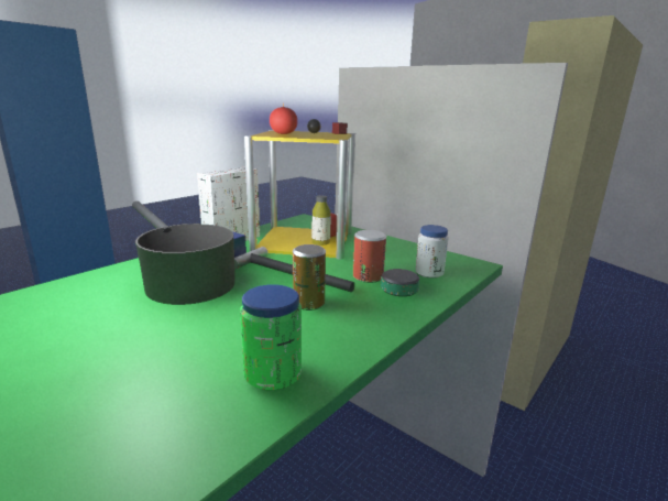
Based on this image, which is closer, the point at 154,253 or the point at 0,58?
the point at 154,253

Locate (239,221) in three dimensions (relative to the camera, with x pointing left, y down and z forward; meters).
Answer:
(0.273, -0.082, 1.215)

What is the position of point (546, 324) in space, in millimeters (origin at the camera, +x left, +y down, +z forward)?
(-909, 316, 1802)

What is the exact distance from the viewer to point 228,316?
0.825m

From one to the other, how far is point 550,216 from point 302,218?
966 millimetres

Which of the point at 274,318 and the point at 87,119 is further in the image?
the point at 87,119

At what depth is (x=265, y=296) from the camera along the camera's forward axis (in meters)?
0.608

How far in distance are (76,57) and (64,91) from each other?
0.169 m

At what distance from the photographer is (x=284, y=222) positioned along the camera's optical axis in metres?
1.440

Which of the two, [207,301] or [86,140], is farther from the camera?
[86,140]

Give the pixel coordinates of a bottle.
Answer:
(321, 221)

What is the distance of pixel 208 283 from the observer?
0.873 metres

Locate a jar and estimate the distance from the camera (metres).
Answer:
[271,336], 0.584 metres

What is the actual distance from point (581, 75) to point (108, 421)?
1688 mm

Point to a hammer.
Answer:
(286, 268)

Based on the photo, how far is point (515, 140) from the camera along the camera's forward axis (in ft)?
3.968

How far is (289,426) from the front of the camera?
0.554m

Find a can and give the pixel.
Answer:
[309,275]

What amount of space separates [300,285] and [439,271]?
1.214ft

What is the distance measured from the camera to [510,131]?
121.3 centimetres

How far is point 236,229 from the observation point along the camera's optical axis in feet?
3.975
